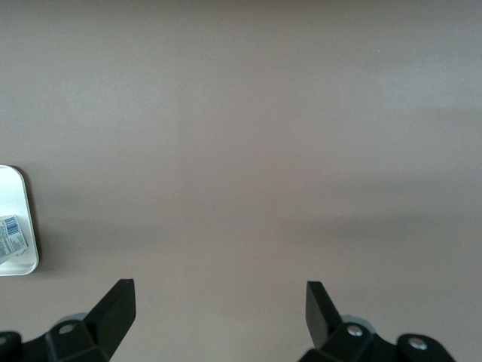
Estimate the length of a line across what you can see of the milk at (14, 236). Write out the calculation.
Physical size ≈ 8.0 cm
Edges: (14, 215), (14, 257)
Apparent size = 257 - 215 = 42 px
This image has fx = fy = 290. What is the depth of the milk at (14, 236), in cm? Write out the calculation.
Depth = focal length * physical size / apparent size = 290 * 8.0 / 42 = 55.2 cm
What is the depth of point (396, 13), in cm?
48.4
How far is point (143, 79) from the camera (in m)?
0.513
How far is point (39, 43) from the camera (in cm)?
50.7
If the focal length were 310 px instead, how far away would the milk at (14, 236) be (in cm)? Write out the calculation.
Depth = focal length * physical size / apparent size = 310 * 8.0 / 42 = 59.0 cm
